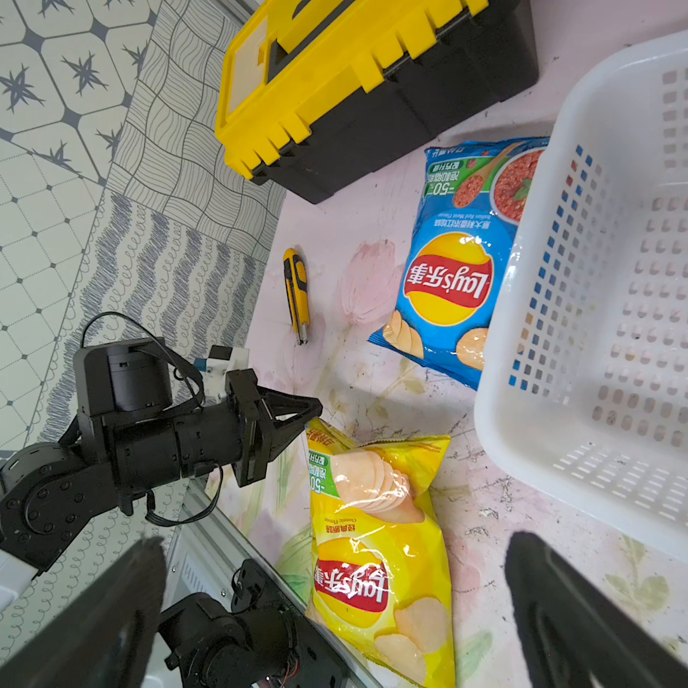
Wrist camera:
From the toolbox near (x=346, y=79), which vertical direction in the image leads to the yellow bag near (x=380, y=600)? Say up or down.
down
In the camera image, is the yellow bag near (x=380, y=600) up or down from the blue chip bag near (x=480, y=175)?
down
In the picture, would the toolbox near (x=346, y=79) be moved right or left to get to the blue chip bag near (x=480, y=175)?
right
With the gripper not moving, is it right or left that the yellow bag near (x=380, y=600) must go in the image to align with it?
left
